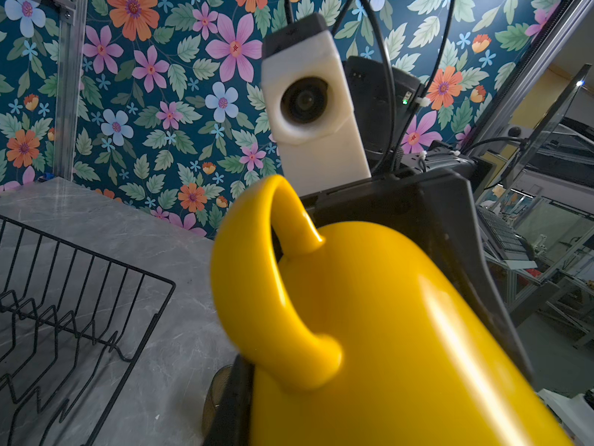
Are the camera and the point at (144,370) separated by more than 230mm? Yes.
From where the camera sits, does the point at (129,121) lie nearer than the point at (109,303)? No.
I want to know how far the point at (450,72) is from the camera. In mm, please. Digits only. 665
